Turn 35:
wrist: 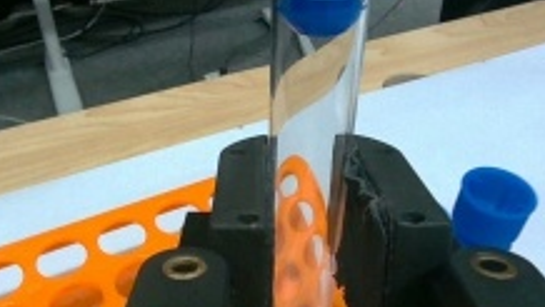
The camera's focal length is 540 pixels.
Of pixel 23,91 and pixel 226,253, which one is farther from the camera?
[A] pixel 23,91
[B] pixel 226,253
[A] pixel 23,91

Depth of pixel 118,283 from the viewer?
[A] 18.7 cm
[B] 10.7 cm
[A] 18.7 cm

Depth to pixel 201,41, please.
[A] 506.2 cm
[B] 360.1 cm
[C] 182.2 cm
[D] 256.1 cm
[C] 182.2 cm

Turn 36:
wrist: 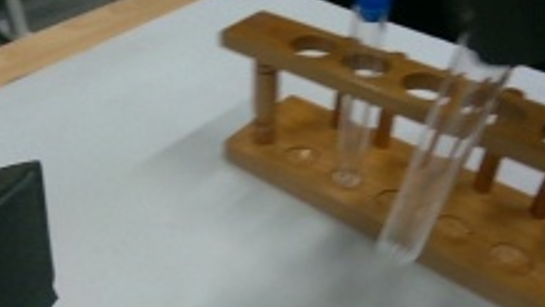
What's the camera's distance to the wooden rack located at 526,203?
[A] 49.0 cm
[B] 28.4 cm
[B] 28.4 cm

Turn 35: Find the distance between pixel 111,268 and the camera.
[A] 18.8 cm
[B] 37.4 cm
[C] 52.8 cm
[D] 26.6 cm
[A] 18.8 cm

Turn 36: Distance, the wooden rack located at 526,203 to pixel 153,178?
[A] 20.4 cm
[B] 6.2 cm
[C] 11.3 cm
[A] 20.4 cm

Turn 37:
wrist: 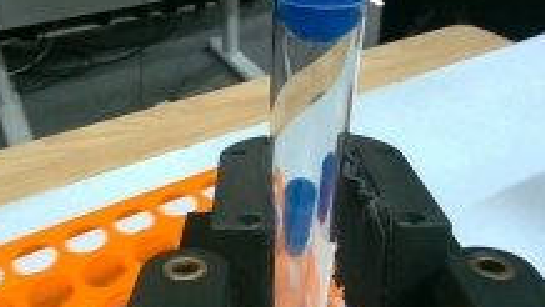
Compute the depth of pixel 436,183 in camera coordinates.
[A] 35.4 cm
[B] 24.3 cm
[A] 35.4 cm

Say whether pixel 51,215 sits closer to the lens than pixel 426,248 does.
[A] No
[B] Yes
[A] No

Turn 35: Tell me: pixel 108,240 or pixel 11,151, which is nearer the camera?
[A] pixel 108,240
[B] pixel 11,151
[A] pixel 108,240

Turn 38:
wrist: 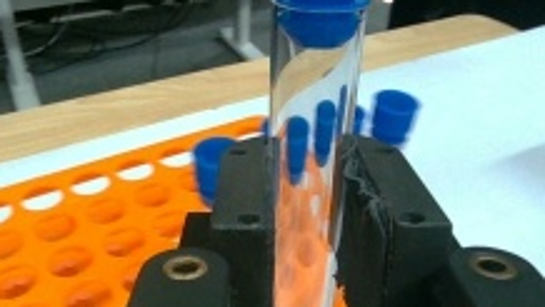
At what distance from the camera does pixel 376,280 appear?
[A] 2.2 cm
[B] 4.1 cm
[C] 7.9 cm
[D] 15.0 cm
[C] 7.9 cm

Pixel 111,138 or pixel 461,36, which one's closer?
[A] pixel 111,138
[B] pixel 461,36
[A] pixel 111,138

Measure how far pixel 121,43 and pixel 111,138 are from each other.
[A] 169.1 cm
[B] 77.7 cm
[A] 169.1 cm

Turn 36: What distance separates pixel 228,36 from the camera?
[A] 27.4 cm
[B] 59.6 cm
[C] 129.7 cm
[A] 27.4 cm

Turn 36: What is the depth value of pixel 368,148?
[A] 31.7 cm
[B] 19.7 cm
[A] 31.7 cm

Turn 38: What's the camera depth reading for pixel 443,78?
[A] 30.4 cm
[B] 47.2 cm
[B] 47.2 cm

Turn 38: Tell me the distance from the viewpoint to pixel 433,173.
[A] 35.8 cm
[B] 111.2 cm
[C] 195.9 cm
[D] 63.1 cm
[A] 35.8 cm

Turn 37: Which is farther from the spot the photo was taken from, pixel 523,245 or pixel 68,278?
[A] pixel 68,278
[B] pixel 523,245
[B] pixel 523,245

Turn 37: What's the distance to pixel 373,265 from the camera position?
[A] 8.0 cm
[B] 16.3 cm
[A] 8.0 cm

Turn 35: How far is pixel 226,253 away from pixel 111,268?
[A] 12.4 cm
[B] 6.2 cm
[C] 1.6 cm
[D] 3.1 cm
[A] 12.4 cm

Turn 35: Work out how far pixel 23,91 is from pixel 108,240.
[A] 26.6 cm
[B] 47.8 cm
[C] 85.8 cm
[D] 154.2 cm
[D] 154.2 cm

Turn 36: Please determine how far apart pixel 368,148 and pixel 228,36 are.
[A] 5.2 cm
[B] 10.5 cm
[B] 10.5 cm

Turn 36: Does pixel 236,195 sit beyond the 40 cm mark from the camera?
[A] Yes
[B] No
[B] No

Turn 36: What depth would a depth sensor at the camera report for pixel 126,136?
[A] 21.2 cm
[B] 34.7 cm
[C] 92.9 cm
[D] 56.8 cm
[B] 34.7 cm

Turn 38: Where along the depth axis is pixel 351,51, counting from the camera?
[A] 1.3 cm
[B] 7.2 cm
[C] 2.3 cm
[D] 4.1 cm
[B] 7.2 cm

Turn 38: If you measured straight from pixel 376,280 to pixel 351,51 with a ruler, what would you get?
3.3 cm

